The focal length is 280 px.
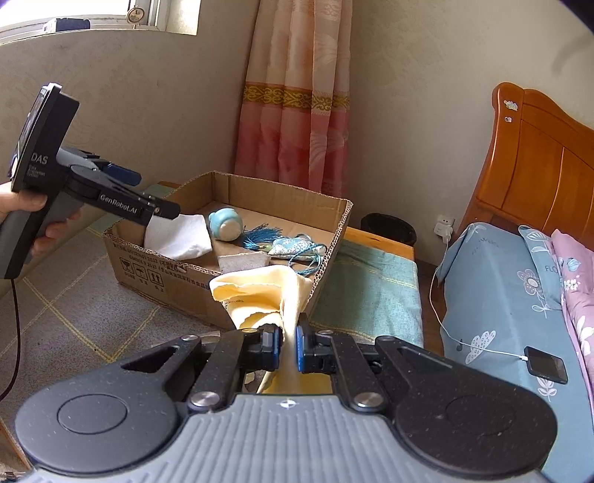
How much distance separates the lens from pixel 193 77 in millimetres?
561

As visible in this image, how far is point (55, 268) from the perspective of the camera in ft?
1.06

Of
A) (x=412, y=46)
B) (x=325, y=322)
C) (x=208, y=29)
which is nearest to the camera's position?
(x=325, y=322)

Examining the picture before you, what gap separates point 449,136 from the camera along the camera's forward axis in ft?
3.16

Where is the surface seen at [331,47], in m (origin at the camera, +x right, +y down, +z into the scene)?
(0.135, -0.647, 0.679)

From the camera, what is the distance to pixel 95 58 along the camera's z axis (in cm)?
29.6

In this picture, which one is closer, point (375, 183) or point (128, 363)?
point (128, 363)

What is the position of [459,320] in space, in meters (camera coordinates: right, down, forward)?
(0.559, 0.214, 0.764)

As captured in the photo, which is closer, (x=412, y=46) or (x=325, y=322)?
(x=325, y=322)

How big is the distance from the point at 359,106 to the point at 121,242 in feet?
3.63

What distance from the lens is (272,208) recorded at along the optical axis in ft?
1.55

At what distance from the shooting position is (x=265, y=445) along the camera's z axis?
0.141 ft

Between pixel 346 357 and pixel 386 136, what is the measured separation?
1202 mm

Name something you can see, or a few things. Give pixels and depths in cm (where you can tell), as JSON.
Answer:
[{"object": "box", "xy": [326, 237]}, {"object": "white cloth", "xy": [178, 237], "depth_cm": 37.8}, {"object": "yellow cloth", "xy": [263, 294], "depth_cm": 14.3}]

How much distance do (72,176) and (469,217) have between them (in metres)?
1.23

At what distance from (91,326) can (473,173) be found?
1370 millimetres

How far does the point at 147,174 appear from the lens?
1.816ft

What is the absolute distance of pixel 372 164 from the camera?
45.43 inches
